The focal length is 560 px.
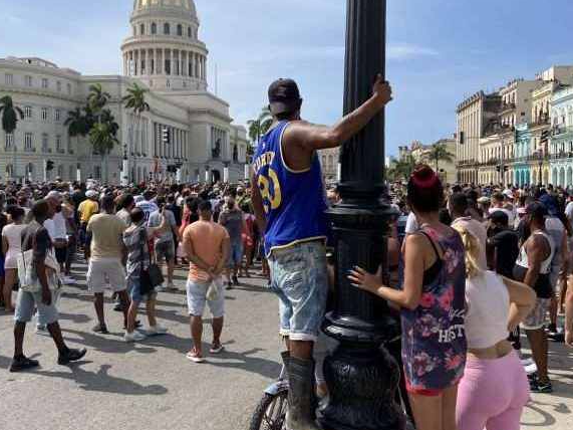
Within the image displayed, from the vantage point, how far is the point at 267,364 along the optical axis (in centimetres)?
663

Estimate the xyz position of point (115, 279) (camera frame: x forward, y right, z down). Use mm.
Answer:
(7872, -2434, 923)

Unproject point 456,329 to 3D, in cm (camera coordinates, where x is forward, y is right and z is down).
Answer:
(287, 86, 58)

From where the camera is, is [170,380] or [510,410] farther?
[170,380]

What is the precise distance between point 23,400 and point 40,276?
1461mm

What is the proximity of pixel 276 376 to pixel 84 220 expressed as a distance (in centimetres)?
803

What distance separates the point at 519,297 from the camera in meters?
3.31

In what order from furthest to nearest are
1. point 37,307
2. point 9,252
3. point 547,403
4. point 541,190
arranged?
point 541,190, point 9,252, point 37,307, point 547,403

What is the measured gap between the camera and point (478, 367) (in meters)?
3.08

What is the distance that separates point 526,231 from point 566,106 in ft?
182

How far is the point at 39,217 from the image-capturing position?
6.63m

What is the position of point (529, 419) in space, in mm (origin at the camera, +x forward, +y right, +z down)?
(4960, 2113, 1778)

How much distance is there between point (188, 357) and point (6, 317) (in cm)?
384

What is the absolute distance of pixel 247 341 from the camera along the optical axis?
7626mm

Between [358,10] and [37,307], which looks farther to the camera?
[37,307]

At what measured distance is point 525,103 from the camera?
71.8 m

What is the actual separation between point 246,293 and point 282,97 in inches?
322

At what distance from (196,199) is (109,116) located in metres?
73.4

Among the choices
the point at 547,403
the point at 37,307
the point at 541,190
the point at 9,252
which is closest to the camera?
the point at 547,403

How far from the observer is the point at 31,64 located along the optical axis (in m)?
74.9

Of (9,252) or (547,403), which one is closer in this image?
(547,403)

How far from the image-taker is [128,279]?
775 centimetres

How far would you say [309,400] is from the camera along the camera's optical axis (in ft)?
10.1
